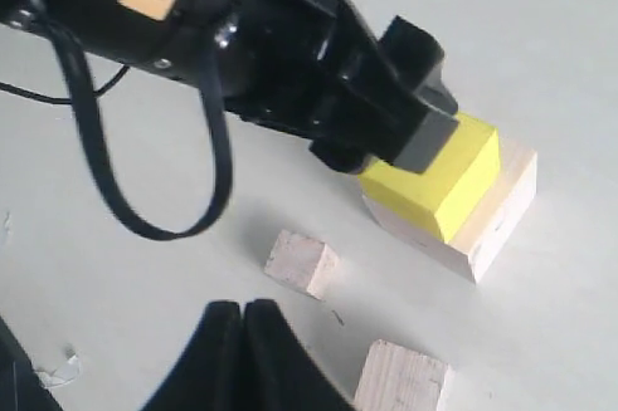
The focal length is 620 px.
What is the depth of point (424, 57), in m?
0.251
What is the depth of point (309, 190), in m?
0.539
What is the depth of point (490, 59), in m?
0.517
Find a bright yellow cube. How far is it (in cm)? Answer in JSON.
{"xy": [436, 199], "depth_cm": 34.4}
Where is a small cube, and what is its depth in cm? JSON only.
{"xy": [403, 390], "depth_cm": 40.1}
